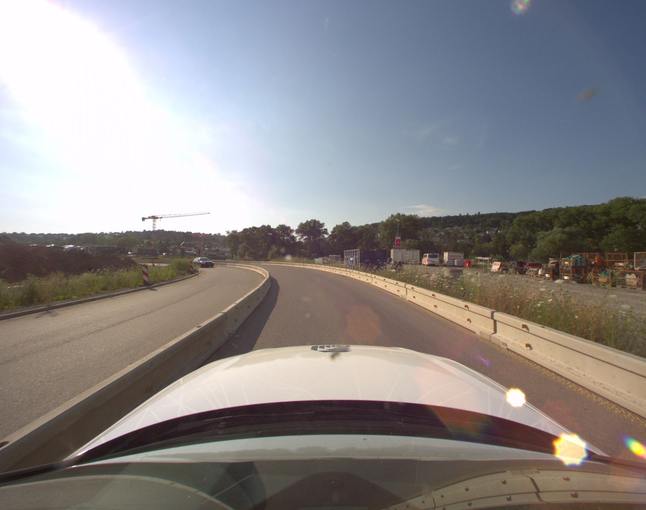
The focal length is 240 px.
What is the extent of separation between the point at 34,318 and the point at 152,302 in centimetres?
278

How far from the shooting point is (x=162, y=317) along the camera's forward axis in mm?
6476

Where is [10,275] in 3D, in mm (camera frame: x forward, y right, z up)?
(15841, -20748, -1428)

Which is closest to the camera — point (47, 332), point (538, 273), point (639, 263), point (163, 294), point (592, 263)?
point (47, 332)

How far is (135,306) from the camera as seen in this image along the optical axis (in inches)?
325

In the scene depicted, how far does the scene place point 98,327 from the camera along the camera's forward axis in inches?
227

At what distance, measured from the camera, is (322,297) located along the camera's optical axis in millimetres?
8624

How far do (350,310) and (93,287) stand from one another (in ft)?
48.6

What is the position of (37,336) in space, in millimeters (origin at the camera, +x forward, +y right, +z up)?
(5128, -6157, -1744)

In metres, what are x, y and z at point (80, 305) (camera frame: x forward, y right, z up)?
(8.84, -9.02, -1.87)

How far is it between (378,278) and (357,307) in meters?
4.42

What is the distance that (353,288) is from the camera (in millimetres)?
10689

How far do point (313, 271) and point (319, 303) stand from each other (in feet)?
47.8

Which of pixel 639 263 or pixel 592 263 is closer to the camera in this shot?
pixel 639 263

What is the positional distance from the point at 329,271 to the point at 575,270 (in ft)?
57.4

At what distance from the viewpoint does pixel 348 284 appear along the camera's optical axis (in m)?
12.2

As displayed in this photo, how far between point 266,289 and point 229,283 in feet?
18.5

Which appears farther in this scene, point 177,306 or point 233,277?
point 233,277

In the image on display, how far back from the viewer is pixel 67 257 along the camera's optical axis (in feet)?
69.0

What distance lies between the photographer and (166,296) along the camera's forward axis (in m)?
10.5

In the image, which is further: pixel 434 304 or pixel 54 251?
pixel 54 251

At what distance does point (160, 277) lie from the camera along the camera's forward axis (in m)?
17.4

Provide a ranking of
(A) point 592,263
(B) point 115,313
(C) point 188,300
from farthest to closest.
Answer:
(A) point 592,263 → (C) point 188,300 → (B) point 115,313
